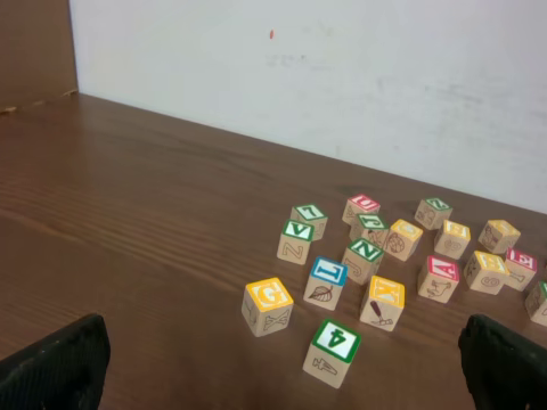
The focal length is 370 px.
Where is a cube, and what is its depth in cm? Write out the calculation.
Location: (328, 273)
Endpoints: (317, 304), (333, 261)
Size in the image = sqrt((333 - 317)^2 + (304 - 261)^2) = 46 px
Real size ≈ 4.0 cm
Distance from the camera = focal length * real size / size in the image = 370 * 4.0 / 46 = 32.2 cm
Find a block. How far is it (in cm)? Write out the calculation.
Location: (336, 342)
Endpoints: (318, 379), (345, 326)
Size in the image = sqrt((345 - 318)^2 + (379 - 326)^2) = 59 px
Real size ≈ 4.2 cm
Distance from the camera = focal length * real size / size in the image = 370 * 4.2 / 59 = 26.3 cm
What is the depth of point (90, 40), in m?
0.629
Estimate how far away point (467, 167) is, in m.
0.577
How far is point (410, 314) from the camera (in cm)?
34.1
